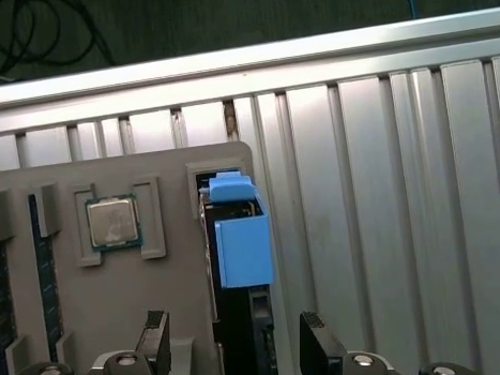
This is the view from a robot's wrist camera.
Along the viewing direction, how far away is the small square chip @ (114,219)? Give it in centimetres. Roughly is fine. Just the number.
30
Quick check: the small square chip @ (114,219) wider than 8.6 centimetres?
no
